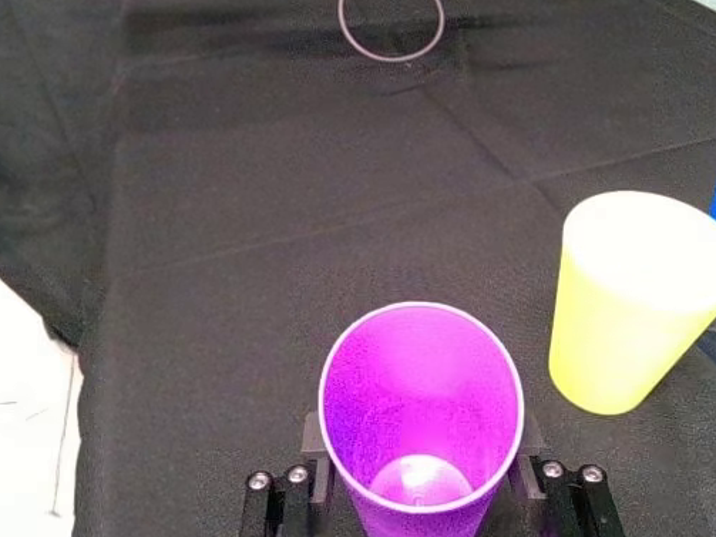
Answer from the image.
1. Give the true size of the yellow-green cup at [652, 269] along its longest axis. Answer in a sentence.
At its longest, the yellow-green cup at [652, 269] measures roughly 9.1 centimeters.
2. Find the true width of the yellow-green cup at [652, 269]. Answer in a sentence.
The yellow-green cup at [652, 269] has a width of 6.0 centimeters.
